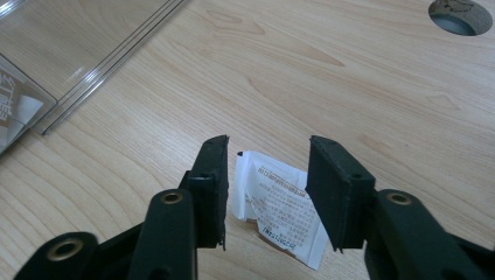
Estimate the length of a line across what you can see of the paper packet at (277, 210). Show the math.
Actual span: about 4.6 cm
Edge pixels: (262, 235), (304, 171)
Apparent span = sqrt((304 - 262)^2 + (235 - 171)^2) = 77 px
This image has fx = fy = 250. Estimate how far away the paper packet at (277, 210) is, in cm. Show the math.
Distance from the camera = focal length * actual span / apparent span = 250 * 4.6 / 77 = 14.9 cm
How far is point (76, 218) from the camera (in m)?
0.153
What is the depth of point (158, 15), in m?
0.231
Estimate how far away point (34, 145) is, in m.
0.177
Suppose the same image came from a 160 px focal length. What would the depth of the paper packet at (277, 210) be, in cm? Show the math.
Distance from the camera = focal length * actual span / apparent span = 160 * 4.6 / 77 = 9.6 cm
